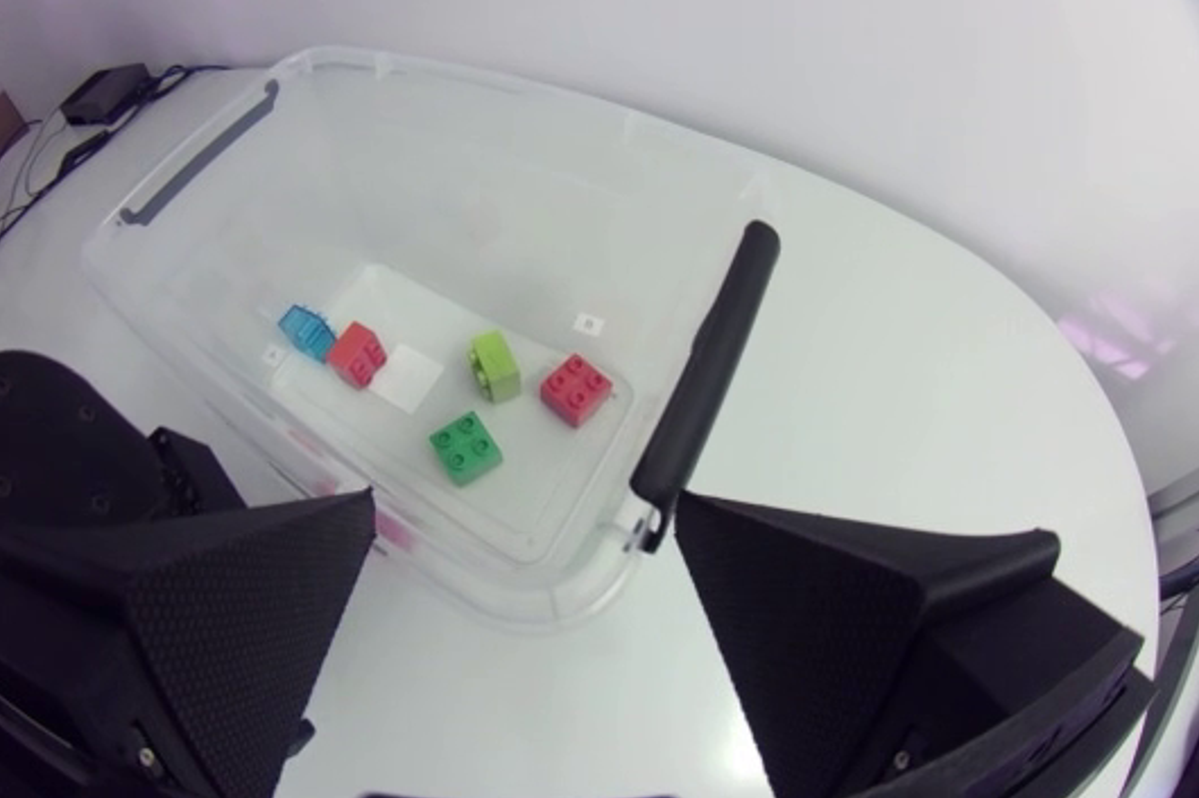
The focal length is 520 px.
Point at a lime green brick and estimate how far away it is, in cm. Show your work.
Location: (494, 365)
Edge pixels: (480, 334), (508, 399)
Apparent span = √((508 − 480)² + (399 − 334)²) = 71 px
Real span ≈ 4.4 cm
Distance from the camera = focal length × real span ÷ apparent span = 520 × 4.4 ÷ 71 = 32.2 cm
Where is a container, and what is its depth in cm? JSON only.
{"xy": [440, 202], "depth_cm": 30.2}
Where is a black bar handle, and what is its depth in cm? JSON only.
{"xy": [684, 423], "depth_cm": 13.0}
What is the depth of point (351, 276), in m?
0.383
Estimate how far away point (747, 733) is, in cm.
22.6
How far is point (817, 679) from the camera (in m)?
0.053
